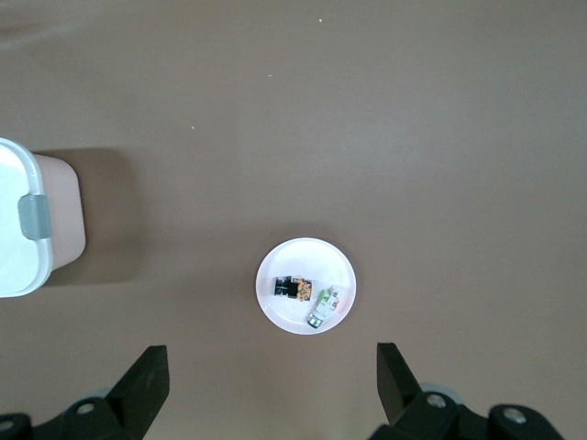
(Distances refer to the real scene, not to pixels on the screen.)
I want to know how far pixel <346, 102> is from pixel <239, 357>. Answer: The 3D distance between pixel <346, 102> and pixel <239, 357> comes to 522 millimeters.
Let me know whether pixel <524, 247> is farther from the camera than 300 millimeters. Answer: yes
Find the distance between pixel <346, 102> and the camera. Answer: The z-distance from the camera to pixel <346, 102> is 631 millimeters.
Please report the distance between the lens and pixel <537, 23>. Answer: The picture puts pixel <537, 23> at a depth of 605 millimeters.
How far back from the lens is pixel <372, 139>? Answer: The distance between the lens and pixel <372, 139> is 638 millimeters.
